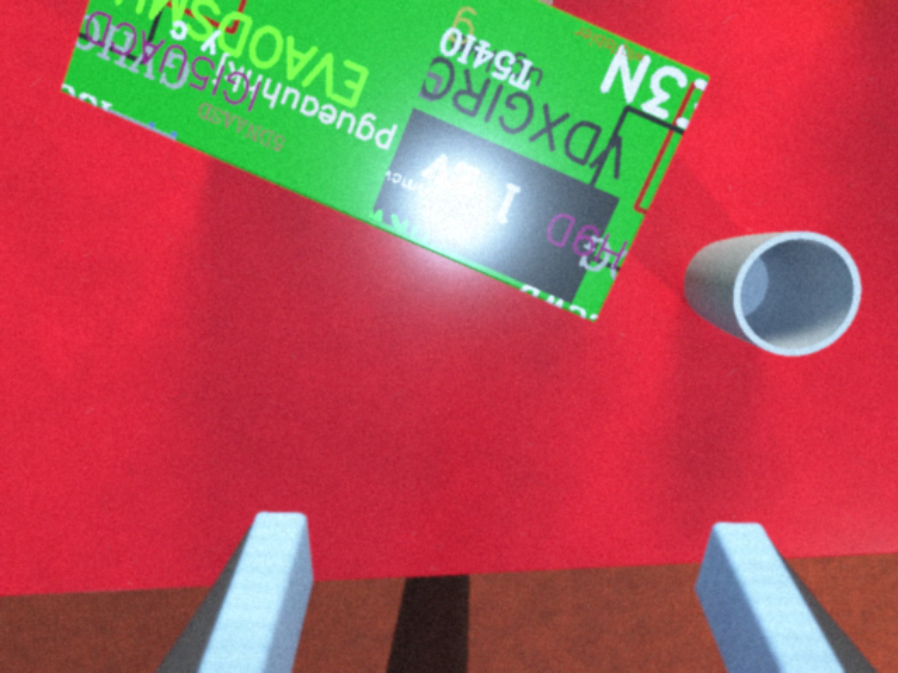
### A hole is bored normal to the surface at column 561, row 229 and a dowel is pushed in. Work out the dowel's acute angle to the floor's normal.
0°

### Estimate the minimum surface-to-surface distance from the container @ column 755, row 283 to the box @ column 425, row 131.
52 millimetres

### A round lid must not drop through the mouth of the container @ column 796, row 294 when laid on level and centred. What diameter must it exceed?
43 millimetres

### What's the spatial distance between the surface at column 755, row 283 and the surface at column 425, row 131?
198 millimetres

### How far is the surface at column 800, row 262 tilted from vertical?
2°

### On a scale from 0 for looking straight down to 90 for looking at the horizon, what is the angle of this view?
9°

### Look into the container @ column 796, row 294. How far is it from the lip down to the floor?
69 millimetres

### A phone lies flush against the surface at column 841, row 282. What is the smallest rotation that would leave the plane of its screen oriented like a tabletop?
90°

